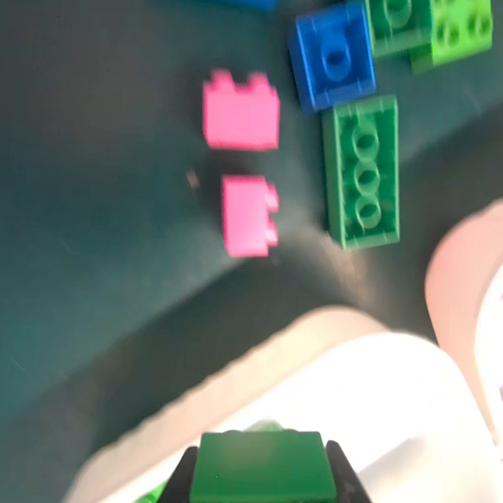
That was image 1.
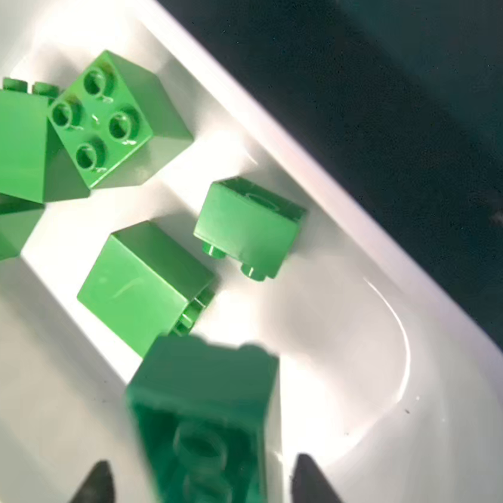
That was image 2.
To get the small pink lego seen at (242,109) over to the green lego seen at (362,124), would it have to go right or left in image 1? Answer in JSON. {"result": "right"}
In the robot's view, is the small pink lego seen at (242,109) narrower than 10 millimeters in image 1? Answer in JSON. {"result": false}
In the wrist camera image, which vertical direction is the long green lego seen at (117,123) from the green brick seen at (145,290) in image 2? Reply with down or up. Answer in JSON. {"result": "up"}
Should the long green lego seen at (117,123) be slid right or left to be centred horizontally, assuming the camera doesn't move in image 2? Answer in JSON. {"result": "right"}
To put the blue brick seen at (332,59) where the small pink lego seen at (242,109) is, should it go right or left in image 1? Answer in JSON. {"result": "left"}
